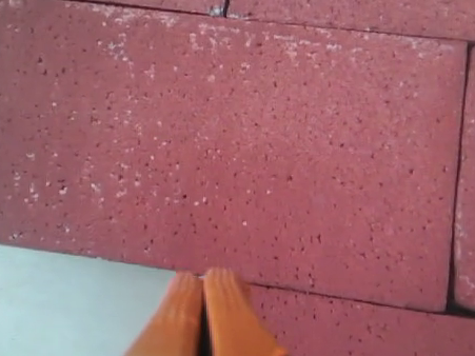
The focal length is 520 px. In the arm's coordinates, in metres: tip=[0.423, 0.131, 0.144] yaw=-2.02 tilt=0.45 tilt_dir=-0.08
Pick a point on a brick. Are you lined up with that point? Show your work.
Brick: pixel (283, 154)
Going straight down, the gripper lands at: (244, 259)
Gap right in the picture ≈ 0.017 m
Gap up in the picture ≈ 0.047 m
Picture right, in the arm's axes = (cos(yaw), sin(yaw)) = (cos(-2.02), sin(-2.02)) = (-0.434, -0.901)
Picture up, in the arm's axes = (-sin(yaw), cos(yaw)) = (0.901, -0.434)
Move = gap right * picture right + gap up * picture up = 0.017 * (-0.434, -0.901) + 0.047 * (0.901, -0.434) = (0.035, -0.036) m
Target = tip + move = (0.423, 0.131) + (0.035, -0.036) = (0.458, 0.095) m
Length of the move = sqrt(0.035^2 + (-0.036)^2) = 0.050 m
Lined up (within 0.02 m)? 0.050 >= 0.02, so no
